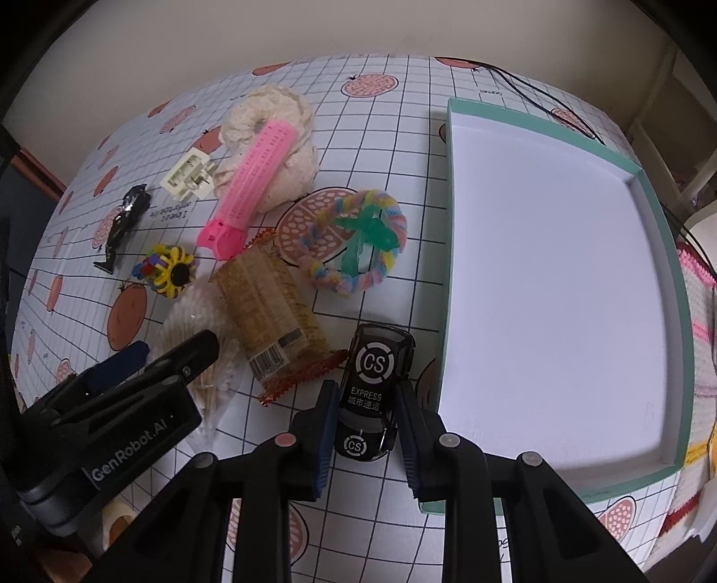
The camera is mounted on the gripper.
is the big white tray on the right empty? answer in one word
yes

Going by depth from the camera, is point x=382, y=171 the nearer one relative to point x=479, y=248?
Nope

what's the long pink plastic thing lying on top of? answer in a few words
a fluffy cream-coloured ring

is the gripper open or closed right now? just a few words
open, fingers apart

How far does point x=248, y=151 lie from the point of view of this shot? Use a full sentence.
The distance between the lens and point x=248, y=151 is 15.7 cm.

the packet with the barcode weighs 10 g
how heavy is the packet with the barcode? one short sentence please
the packet weighs 10 g.

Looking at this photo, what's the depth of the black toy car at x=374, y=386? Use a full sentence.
In camera coordinates, the black toy car at x=374, y=386 has a depth of 12.3 cm.

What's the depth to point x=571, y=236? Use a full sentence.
In camera coordinates, point x=571, y=236 has a depth of 16.0 cm.

